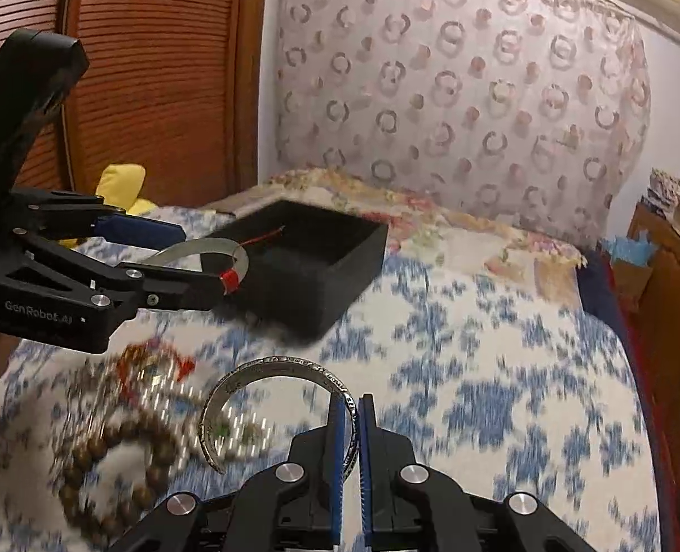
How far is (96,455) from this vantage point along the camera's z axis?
0.506ft

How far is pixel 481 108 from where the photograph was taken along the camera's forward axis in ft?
5.603

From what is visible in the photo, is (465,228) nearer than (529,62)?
Yes

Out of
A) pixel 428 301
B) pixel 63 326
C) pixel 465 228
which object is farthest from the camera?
pixel 465 228

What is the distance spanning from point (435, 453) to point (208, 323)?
20.6 cm

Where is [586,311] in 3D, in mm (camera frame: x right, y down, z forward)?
(729, 82, 838)

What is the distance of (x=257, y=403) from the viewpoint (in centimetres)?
21.2

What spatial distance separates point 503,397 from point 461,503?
19.2 cm

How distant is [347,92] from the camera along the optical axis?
1958 millimetres

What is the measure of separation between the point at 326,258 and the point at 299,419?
0.667 ft

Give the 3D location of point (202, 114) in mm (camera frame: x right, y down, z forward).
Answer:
(-507, -613, 1119)

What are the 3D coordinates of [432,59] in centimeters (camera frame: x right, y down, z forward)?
(51.3, -127.4, 167.8)

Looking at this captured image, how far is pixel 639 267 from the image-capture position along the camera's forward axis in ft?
4.049

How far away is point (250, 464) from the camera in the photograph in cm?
17.3

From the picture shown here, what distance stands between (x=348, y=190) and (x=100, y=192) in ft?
3.311

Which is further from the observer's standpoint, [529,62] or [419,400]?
[529,62]

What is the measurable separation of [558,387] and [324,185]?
1.301 m

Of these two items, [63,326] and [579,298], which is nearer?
[63,326]

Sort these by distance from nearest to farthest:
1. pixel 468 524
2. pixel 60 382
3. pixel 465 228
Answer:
pixel 468 524 → pixel 60 382 → pixel 465 228

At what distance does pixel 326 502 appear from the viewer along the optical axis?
6.7 centimetres

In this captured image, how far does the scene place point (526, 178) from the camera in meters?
1.768

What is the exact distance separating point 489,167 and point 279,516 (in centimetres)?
210.9

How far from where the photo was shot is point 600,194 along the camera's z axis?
1.569 m
